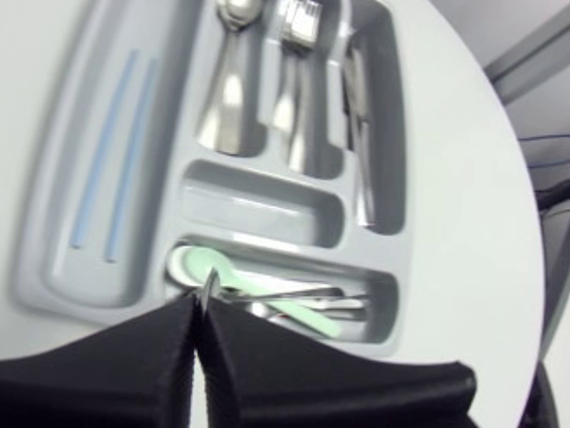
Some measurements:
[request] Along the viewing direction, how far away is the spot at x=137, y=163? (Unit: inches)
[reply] I'd say 11.0 in.
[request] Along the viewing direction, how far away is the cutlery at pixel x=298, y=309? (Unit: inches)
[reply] I'd say 11.6 in.
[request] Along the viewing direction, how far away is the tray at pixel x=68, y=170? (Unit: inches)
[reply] I'd say 9.7 in.
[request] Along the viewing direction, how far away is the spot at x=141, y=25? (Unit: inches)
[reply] I'd say 12.3 in.
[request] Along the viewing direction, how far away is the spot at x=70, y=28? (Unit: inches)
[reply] I'd say 11.2 in.
